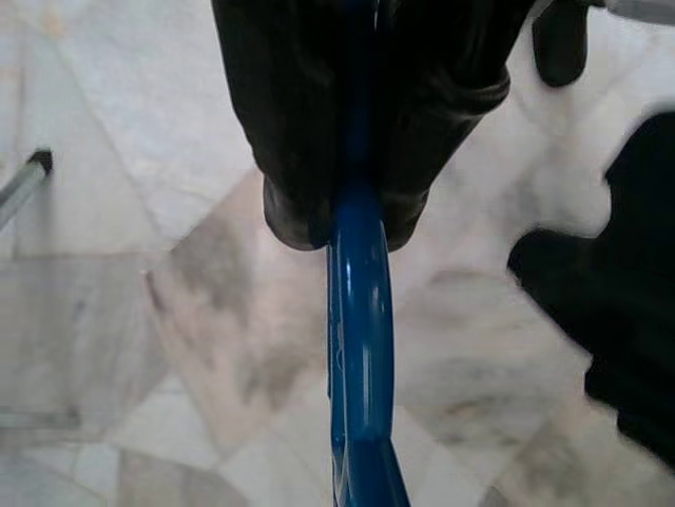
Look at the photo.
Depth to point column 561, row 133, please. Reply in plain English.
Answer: The camera is 60 cm from point column 561, row 133.
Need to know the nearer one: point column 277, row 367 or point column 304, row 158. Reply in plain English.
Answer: I'd say point column 304, row 158.
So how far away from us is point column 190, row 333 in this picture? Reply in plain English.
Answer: Approximately 64 cm.
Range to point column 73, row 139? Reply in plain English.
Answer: It's about 59 cm away.
